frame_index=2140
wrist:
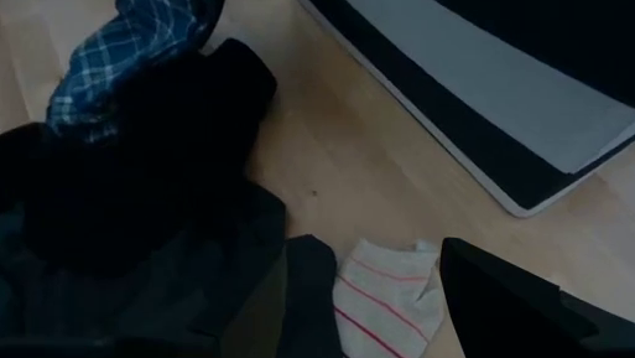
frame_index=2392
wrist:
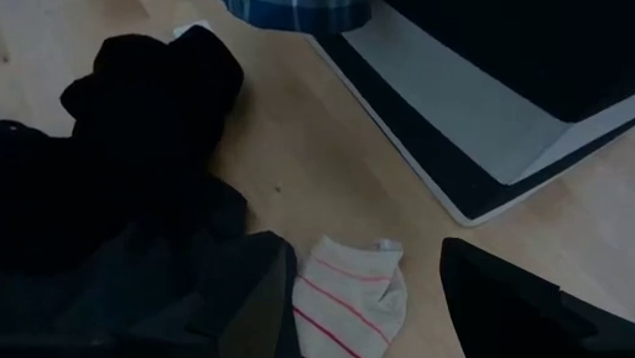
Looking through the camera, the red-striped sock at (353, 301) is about 26.4 cm away.
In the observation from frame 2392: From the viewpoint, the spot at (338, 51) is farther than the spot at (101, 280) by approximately 13.0 cm.
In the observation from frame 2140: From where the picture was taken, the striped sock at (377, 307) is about 27.0 cm away.
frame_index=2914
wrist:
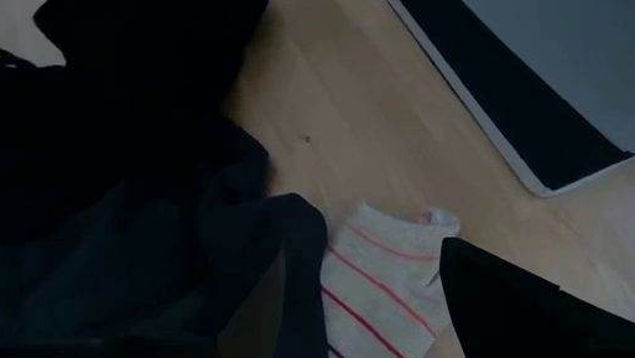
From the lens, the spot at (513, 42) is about 18.0 cm away.
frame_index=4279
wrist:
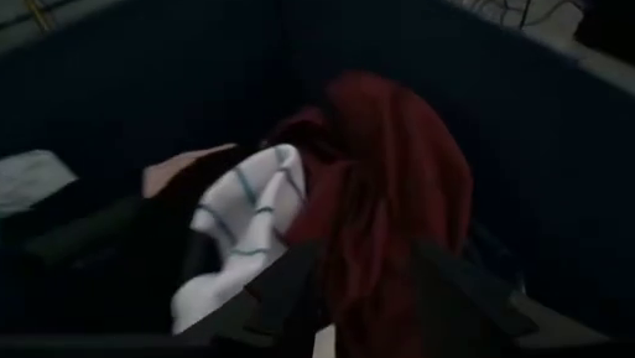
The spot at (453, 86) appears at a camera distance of 25.8 cm.
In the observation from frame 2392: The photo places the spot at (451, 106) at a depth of 22.5 cm.
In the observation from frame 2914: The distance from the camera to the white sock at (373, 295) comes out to 21.6 cm.
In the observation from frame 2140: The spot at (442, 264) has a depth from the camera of 10.4 cm.
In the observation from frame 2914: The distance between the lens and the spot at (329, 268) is 22.7 cm.
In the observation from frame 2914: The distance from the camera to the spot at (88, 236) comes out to 17.1 cm.
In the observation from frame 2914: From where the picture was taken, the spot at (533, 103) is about 18.7 cm away.
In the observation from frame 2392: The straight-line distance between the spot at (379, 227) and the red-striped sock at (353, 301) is 6.3 cm.
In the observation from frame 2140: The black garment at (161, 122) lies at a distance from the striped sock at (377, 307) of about 20.2 cm.
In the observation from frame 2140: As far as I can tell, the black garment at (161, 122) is 29.2 cm from the camera.
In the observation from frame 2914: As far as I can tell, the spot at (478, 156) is 25.2 cm from the camera.
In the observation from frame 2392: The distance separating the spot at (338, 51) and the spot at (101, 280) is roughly 24.5 cm.
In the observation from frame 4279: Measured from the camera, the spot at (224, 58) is 28.7 cm away.
